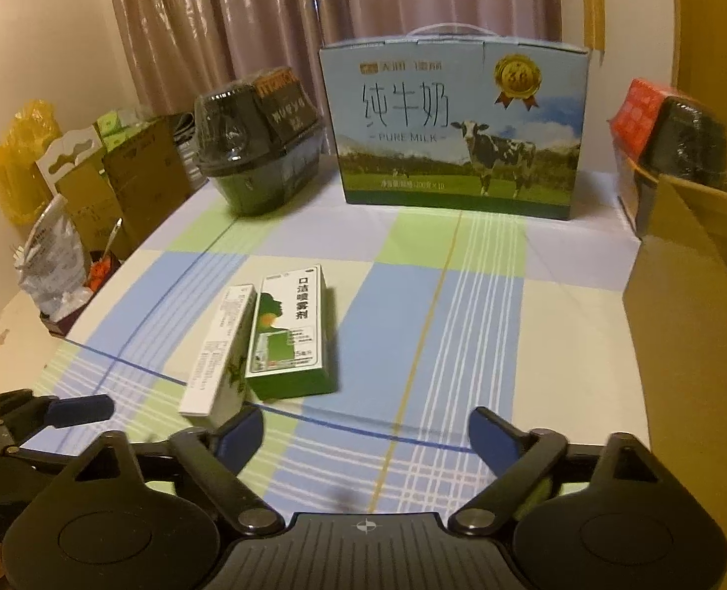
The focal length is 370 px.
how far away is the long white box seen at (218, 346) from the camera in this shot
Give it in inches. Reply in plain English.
From the viewpoint of this photo, the long white box seen at (218, 346) is 10.2 inches away.
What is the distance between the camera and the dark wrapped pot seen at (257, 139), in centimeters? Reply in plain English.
The dark wrapped pot seen at (257, 139) sits 39.9 centimeters from the camera.
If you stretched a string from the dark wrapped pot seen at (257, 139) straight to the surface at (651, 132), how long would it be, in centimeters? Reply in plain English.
The real-world distance between the dark wrapped pot seen at (257, 139) and the surface at (651, 132) is approximately 43.9 centimeters.
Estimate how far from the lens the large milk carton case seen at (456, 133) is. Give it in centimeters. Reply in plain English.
The large milk carton case seen at (456, 133) has a depth from the camera of 36.0 centimeters.
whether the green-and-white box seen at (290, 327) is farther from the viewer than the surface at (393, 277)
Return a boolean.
False
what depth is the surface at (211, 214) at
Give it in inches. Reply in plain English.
From the lens, the surface at (211, 214) is about 20.0 inches away.
